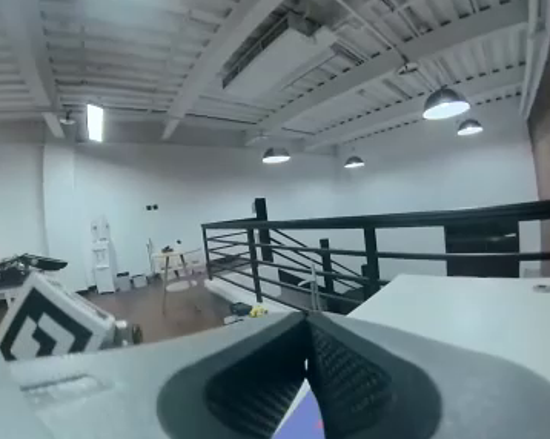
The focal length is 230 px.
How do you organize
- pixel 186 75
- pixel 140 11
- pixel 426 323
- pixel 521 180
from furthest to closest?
pixel 521 180
pixel 186 75
pixel 140 11
pixel 426 323

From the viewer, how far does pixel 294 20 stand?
5.702ft

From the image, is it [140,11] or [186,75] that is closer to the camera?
[140,11]

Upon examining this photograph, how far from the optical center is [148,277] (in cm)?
431.4

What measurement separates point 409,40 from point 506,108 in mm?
3650

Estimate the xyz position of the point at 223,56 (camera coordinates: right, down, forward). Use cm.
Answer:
(-58.1, -168.2, 208.8)

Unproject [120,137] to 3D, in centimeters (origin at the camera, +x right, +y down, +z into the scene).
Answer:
(-299.7, -149.7, 395.6)

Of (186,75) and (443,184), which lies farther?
(443,184)

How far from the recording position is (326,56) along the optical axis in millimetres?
2222

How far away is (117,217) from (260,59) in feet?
12.348

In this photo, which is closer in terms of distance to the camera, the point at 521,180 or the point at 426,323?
the point at 426,323

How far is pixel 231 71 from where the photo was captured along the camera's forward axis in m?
2.645

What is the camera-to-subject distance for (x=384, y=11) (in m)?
1.664

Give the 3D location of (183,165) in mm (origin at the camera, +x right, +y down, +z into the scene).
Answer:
(-1938, -1114, 4718)

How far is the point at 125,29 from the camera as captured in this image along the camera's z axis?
1761 millimetres

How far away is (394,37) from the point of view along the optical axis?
2142mm

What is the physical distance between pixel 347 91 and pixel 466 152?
359.6cm

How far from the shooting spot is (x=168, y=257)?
290.8 centimetres

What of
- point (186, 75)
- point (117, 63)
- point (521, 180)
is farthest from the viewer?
point (521, 180)

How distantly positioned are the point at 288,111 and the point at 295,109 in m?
0.219

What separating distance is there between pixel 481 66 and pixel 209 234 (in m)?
6.063

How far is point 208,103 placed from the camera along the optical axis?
12.523 ft

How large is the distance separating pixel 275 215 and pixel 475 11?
553.2 centimetres
